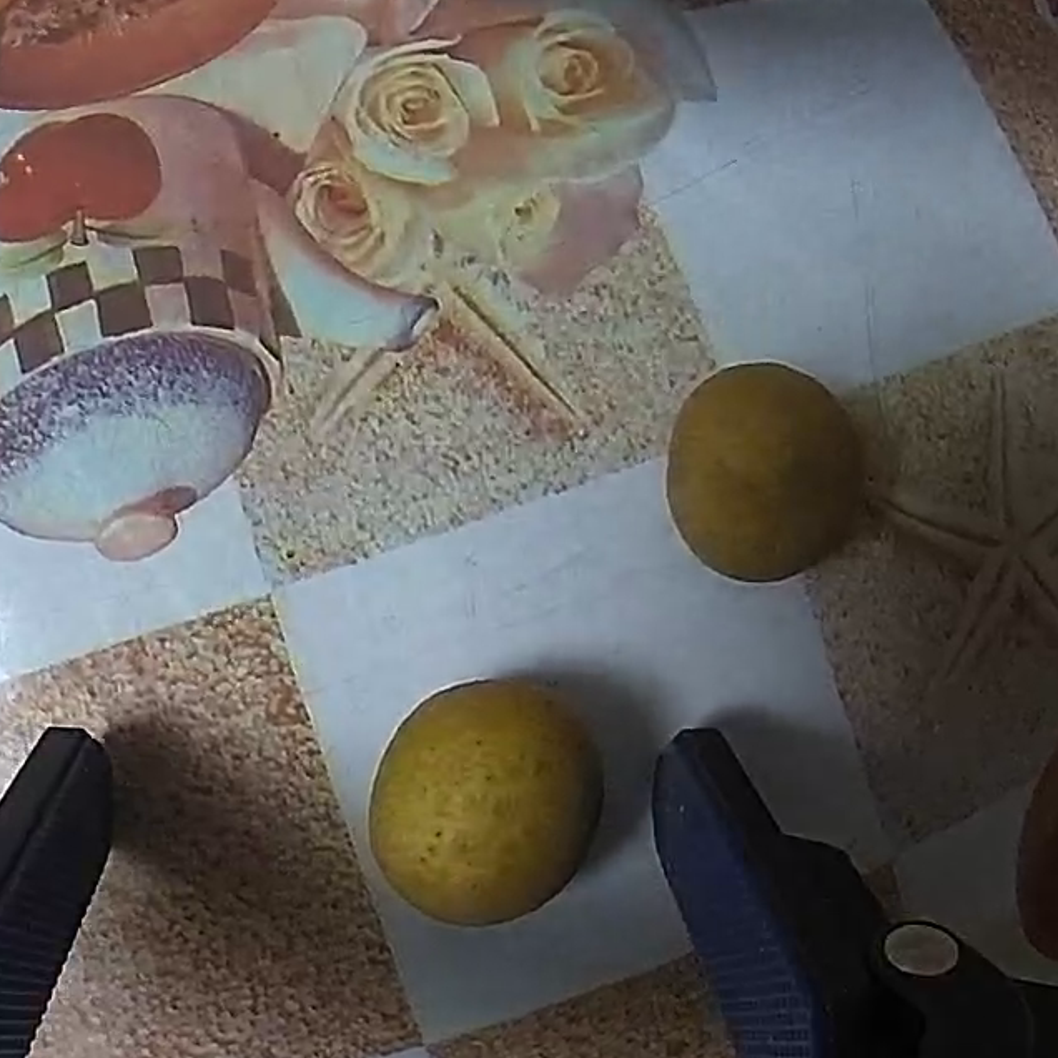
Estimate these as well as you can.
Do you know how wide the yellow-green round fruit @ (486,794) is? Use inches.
1.0
